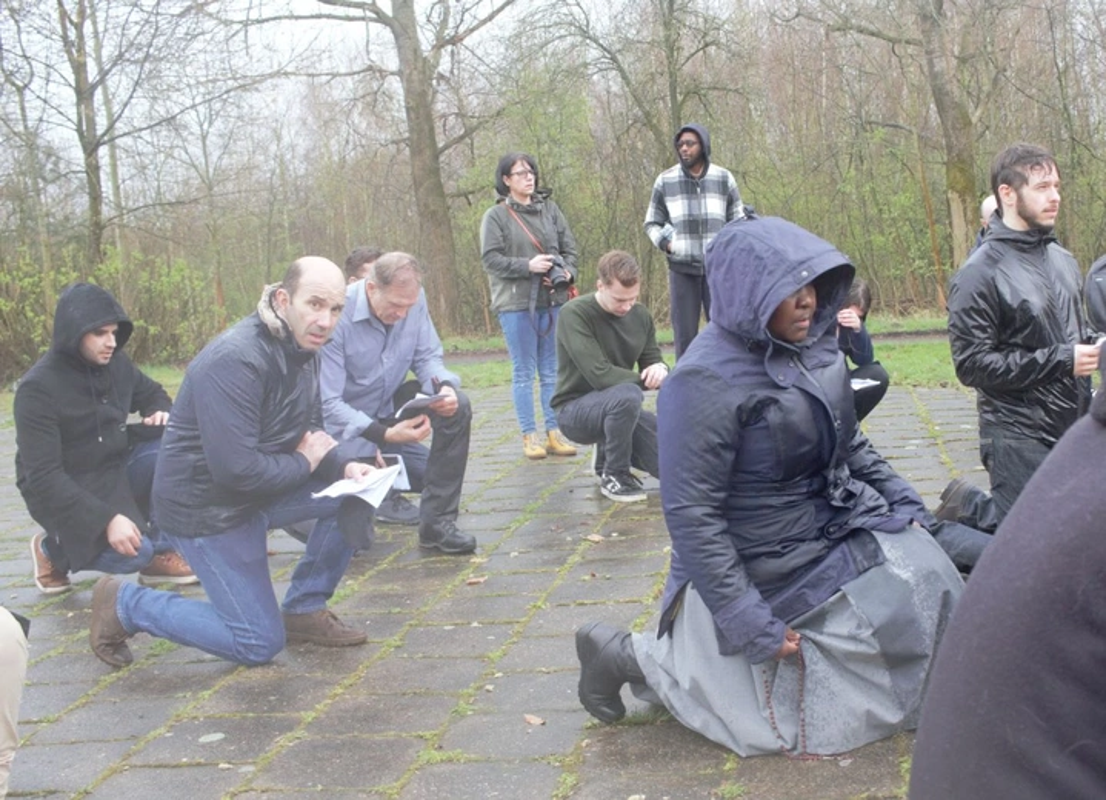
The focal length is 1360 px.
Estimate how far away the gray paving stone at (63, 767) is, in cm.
431.2
